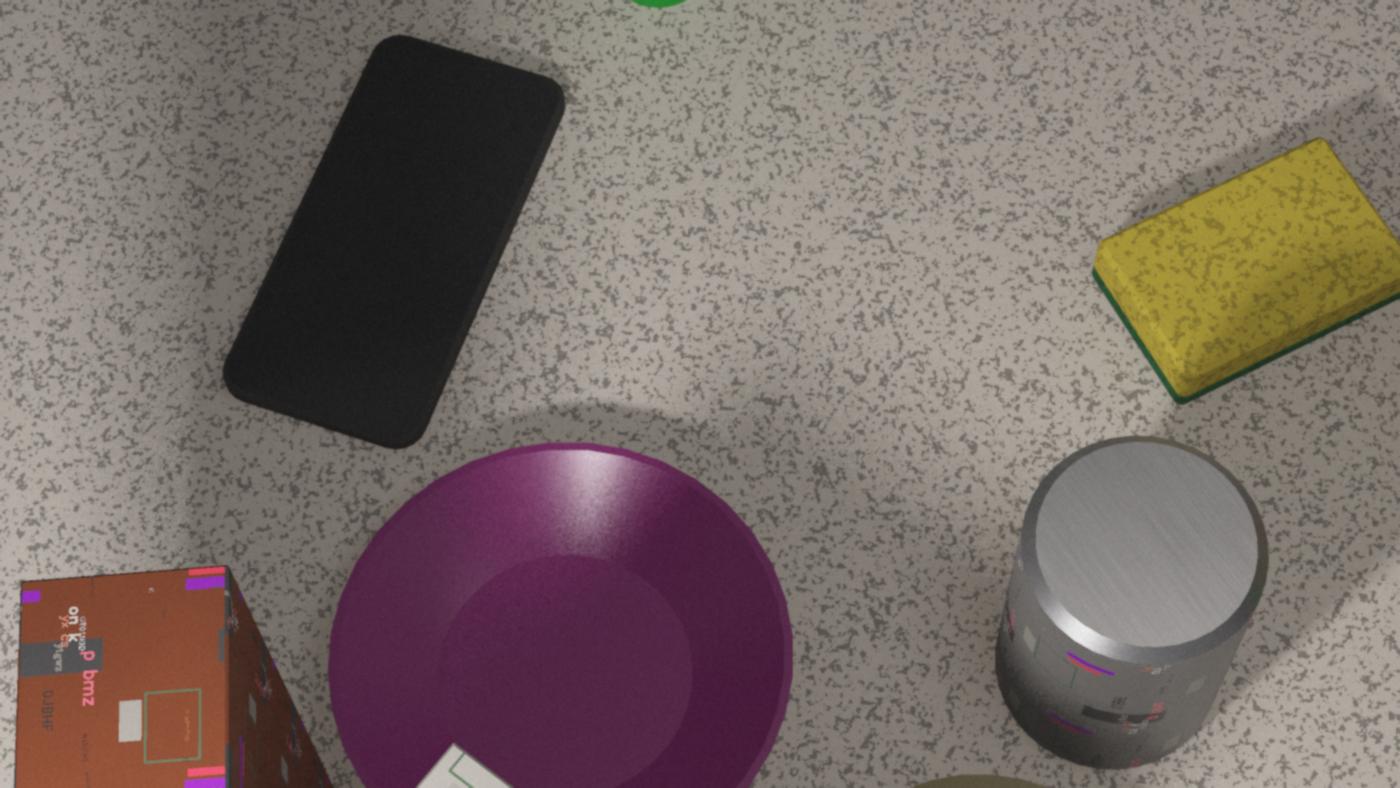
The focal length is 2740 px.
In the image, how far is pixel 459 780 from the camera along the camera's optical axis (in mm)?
722

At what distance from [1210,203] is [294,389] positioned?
328 millimetres

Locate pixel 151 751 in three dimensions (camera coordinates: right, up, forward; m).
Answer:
(-0.137, -0.089, 0.685)

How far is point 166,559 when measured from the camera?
94.0 cm

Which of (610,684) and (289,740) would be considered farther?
(610,684)

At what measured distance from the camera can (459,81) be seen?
3.313 ft

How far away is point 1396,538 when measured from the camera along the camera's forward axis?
0.93 meters

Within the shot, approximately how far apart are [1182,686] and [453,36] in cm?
38.2

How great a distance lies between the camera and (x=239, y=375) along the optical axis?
37.79 inches

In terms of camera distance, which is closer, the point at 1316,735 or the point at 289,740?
the point at 289,740

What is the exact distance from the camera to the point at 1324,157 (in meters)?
0.97

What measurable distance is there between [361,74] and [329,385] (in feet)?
0.42

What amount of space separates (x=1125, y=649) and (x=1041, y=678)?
5.4 centimetres

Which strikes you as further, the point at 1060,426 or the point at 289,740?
the point at 1060,426

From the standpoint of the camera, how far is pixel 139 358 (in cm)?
97.3

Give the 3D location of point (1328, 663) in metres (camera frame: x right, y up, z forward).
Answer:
(0.210, -0.090, 0.915)

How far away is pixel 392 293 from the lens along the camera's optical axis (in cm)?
97.3
